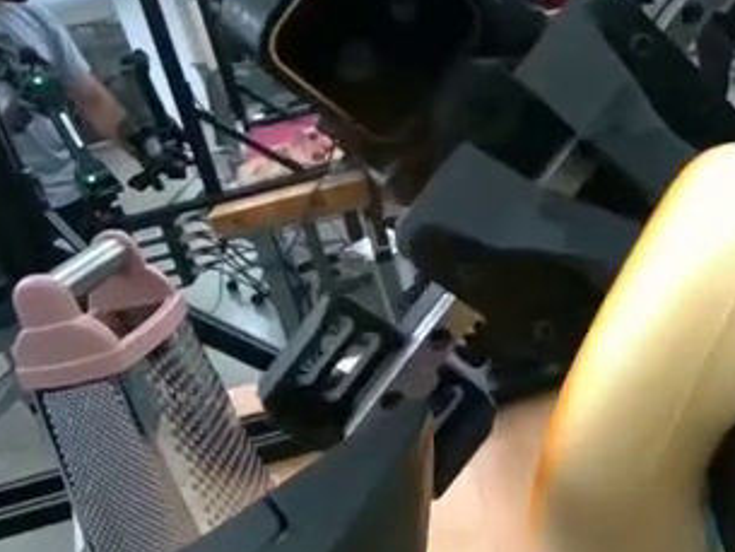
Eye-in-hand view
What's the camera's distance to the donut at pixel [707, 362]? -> 9.0cm
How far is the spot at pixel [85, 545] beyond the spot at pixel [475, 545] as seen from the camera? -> 9.2cm
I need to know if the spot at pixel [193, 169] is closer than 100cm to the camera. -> No
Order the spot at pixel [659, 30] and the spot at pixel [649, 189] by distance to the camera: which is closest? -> The spot at pixel [649, 189]
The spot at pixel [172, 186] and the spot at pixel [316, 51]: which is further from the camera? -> The spot at pixel [172, 186]
